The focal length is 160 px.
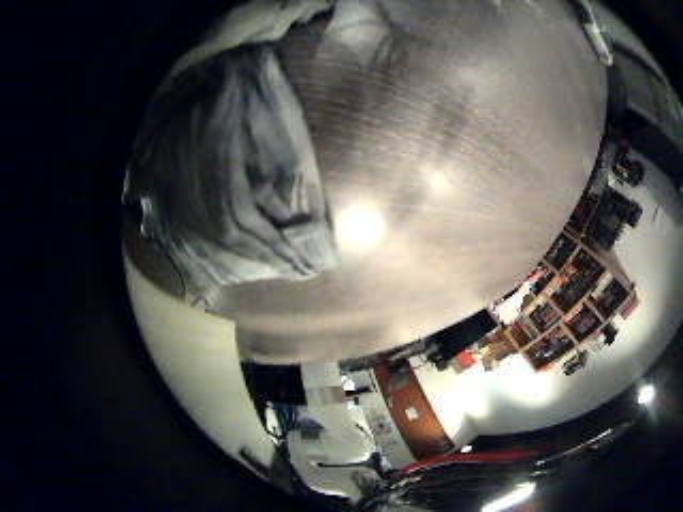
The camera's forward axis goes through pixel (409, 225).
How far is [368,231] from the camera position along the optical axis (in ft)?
0.320

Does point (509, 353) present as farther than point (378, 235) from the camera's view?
Yes

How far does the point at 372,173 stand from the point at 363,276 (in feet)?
0.257

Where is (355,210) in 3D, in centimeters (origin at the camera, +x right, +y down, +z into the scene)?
(-3.0, -0.9, 8.7)

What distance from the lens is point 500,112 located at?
0.277ft

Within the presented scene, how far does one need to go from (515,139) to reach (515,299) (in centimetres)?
140.6

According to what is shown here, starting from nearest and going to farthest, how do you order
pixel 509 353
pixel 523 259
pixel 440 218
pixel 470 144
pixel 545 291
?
pixel 470 144 → pixel 440 218 → pixel 523 259 → pixel 545 291 → pixel 509 353

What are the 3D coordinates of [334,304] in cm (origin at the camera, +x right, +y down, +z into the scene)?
(-6.6, 6.9, 12.4)

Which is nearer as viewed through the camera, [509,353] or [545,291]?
[545,291]

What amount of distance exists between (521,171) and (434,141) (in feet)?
0.328

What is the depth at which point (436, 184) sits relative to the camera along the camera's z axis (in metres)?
0.098

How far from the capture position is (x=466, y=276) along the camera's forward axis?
0.624 ft

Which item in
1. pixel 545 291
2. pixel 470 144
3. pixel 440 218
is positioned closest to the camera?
pixel 470 144

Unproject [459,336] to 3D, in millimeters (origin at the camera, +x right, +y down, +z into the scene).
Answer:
(809, 1777, 2190)

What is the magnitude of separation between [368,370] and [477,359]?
184.4 cm

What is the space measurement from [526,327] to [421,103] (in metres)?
2.698

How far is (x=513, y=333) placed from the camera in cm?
168.1

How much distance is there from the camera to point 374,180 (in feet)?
0.267

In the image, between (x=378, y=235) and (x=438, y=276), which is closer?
(x=378, y=235)

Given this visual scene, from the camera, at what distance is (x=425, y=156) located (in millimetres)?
85

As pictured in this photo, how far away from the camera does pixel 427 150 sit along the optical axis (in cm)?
8.3

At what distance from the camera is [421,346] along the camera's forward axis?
168.7cm

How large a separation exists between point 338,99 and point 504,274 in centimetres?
32.3
